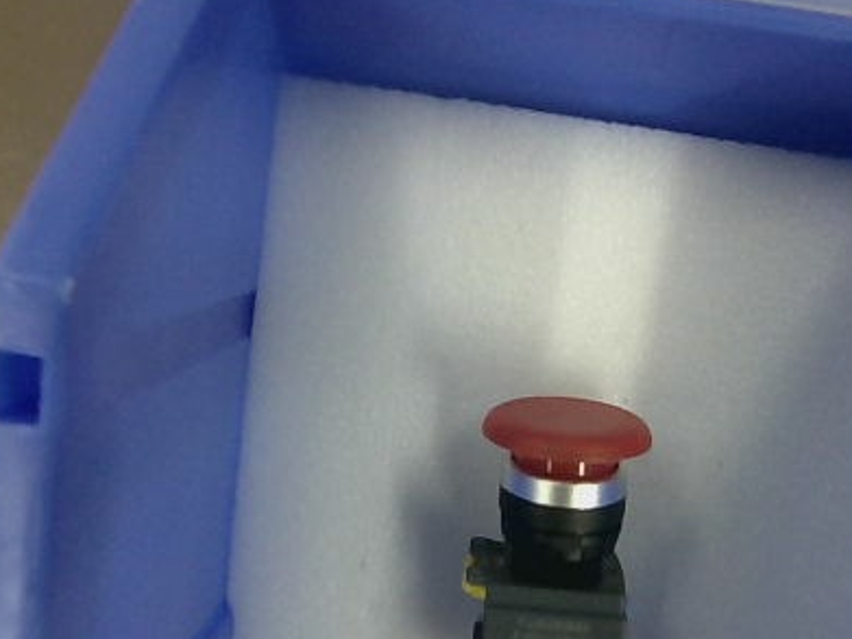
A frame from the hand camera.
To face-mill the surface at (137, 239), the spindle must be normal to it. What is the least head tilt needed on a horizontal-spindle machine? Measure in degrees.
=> 0 degrees.
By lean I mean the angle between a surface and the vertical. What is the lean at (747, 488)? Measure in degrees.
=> 89 degrees.
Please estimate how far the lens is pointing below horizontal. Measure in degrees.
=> 82 degrees.
